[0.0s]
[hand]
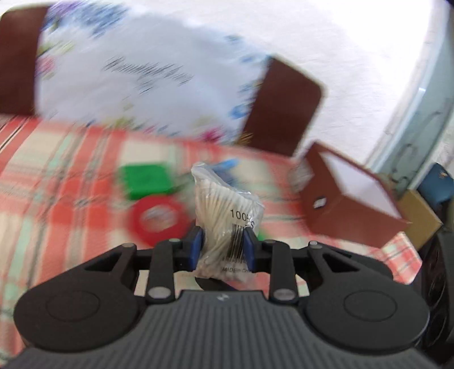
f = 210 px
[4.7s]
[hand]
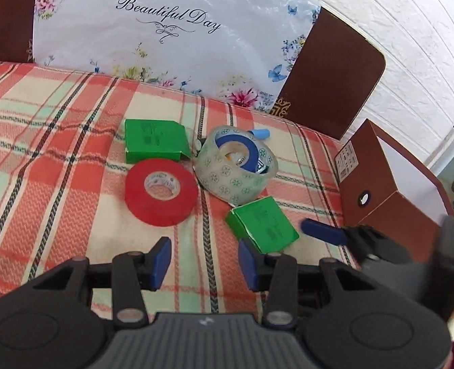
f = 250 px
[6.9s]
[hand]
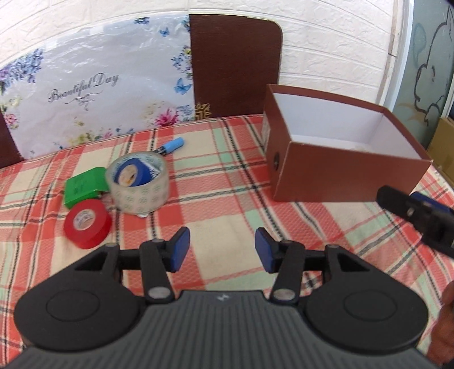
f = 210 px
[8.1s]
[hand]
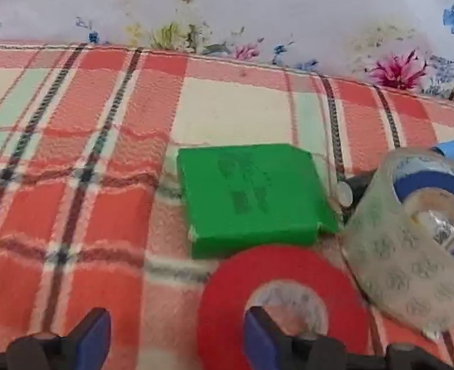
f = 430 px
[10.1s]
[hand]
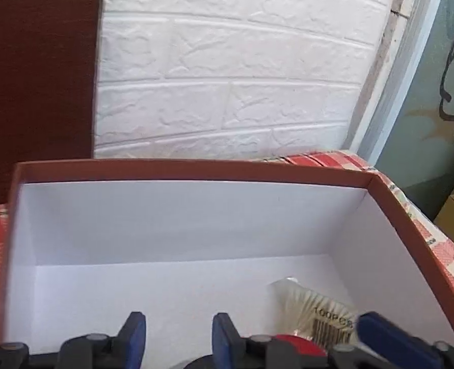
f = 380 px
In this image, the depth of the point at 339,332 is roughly 27.9 centimeters.
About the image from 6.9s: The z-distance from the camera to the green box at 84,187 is 27.1 centimeters.
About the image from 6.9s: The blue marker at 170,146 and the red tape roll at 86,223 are 19.2 centimeters apart.
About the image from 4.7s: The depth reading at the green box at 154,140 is 26.7 centimeters.
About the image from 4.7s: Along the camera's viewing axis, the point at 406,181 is 45.0 centimeters out.
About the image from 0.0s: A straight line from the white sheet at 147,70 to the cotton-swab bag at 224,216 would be 34.2 centimeters long.
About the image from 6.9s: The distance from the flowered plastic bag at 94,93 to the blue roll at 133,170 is 24.0 centimeters.
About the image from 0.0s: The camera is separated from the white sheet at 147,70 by 34.7 centimeters.
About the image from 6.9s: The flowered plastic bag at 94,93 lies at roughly 35.5 centimeters from the camera.
